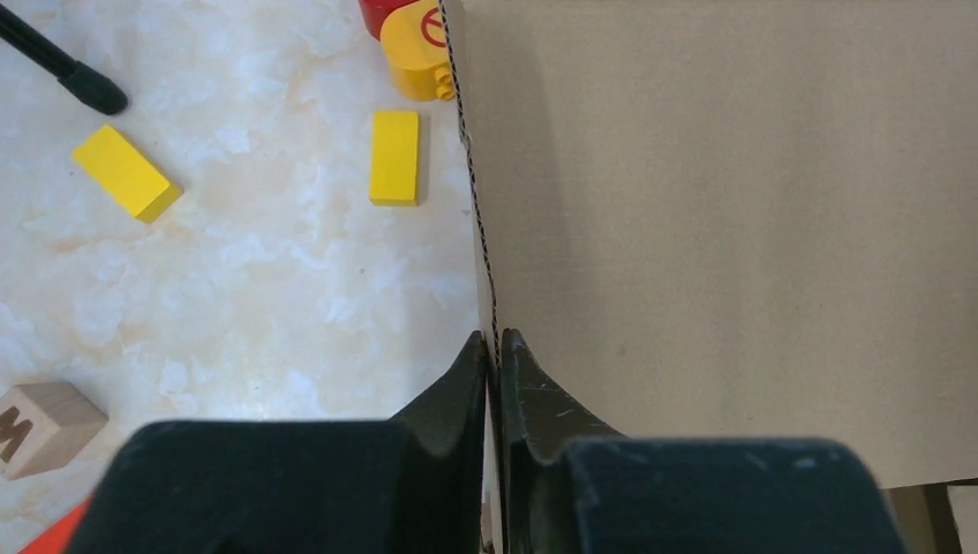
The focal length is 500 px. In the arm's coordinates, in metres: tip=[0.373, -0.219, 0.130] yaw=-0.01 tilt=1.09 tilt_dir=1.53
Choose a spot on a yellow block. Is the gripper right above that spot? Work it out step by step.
Yellow block: at (106, 156)
Going straight down, the gripper lands at: (485, 362)
Error right in the image ≈ -0.199 m
Error up in the image ≈ 0.104 m
Image right, in the arm's axes = (cos(yaw), sin(yaw)) = (cos(-0.01), sin(-0.01)) = (1.000, -0.010)
Image up, in the arm's axes = (-sin(yaw), cos(yaw)) = (0.010, 1.000)
Move = error right × image right + error up × image up = -0.199 × (1.000, -0.010) + 0.104 × (0.010, 1.000) = (-0.198, 0.106) m
New position = tip + move = (0.373, -0.219) + (-0.198, 0.106) = (0.175, -0.113) m
Length of the move = √((-0.198)² + 0.106²) = 0.225 m
Lined up (within 0.02 m)? 0.225 ≥ 0.02, so no
